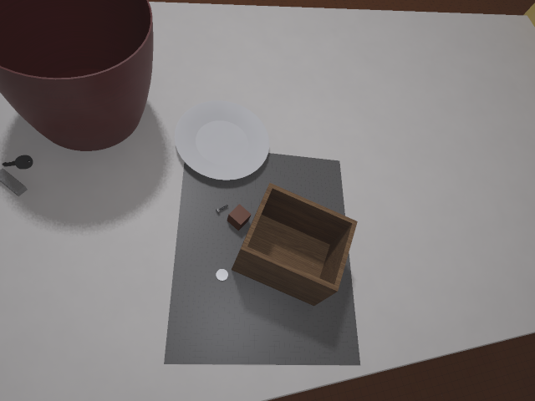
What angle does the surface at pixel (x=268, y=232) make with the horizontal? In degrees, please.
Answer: approx. 0 degrees
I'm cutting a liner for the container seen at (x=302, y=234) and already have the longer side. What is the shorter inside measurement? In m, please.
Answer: approx. 0.11 m
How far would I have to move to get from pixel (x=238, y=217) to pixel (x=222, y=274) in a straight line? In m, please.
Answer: approx. 0.10 m
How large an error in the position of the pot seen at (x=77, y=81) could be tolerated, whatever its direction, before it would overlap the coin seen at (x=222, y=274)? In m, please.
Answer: approx. 0.30 m
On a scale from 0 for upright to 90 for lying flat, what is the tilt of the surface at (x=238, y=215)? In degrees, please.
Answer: approx. 89 degrees
